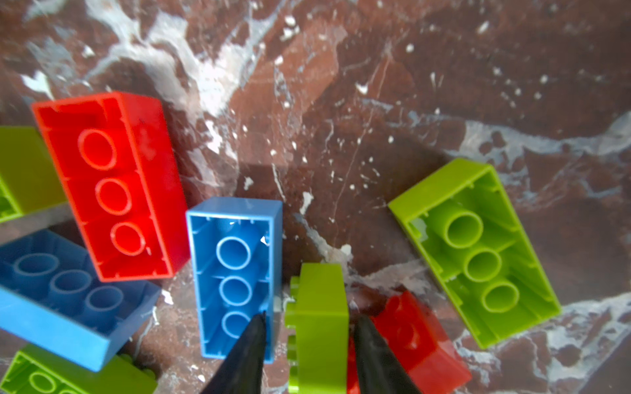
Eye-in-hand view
Of the red lego at column 413, row 338 and the green lego at column 317, row 293, the object located farther from the end-effector's fingertips is the red lego.
Sliding the red lego at column 413, row 338 over to the blue lego at column 236, row 273 would move it in the image in this vertical direction: up.
from the camera's view, the red lego at column 413, row 338 is, relative to the blue lego at column 236, row 273, on the right.
